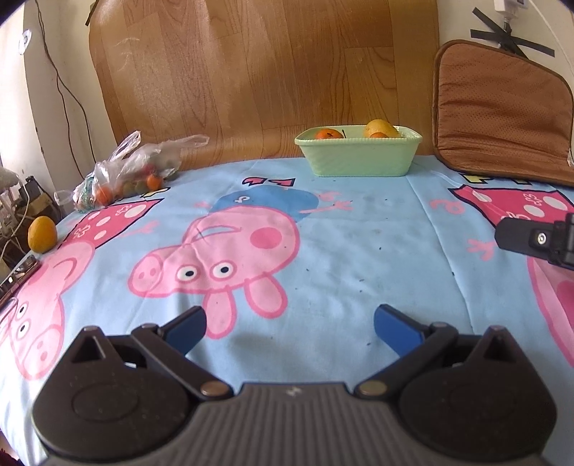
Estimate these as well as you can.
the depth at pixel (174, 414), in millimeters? 46mm
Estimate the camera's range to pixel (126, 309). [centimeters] 18.2cm
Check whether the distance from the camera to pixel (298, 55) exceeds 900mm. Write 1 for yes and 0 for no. 0
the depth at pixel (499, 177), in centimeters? 29.3cm
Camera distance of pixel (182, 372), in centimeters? 6.3cm
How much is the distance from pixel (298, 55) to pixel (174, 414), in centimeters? 50.2cm
